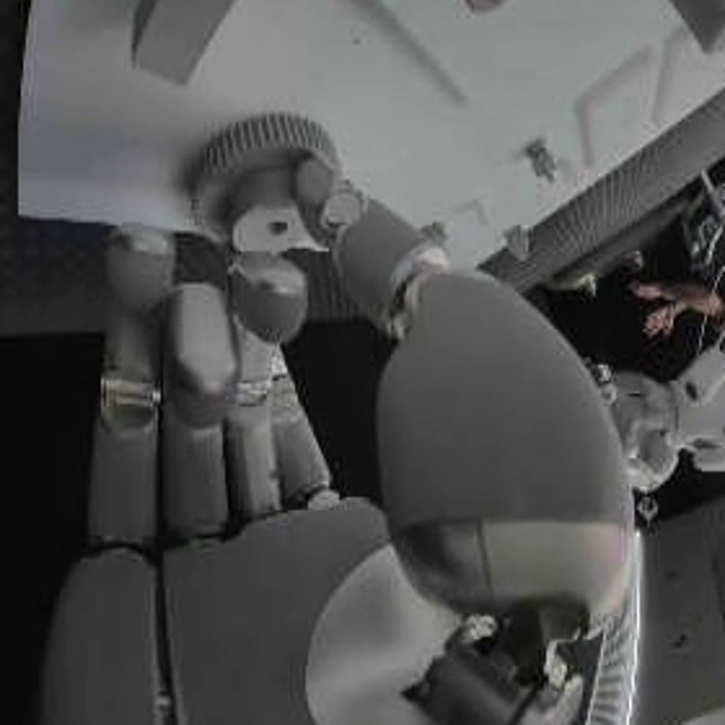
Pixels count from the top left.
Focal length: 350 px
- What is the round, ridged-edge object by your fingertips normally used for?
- Transmitting rotation by meshing with other gears
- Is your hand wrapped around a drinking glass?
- No, there is no drinking glass in your hand.
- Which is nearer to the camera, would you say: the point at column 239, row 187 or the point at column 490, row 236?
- the point at column 239, row 187
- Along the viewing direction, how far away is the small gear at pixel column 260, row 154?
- about 10.5cm
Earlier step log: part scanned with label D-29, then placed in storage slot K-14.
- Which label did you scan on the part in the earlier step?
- D-29
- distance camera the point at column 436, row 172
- about 17.6cm
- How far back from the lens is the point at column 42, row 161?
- about 7.5cm
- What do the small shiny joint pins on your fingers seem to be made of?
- Metal
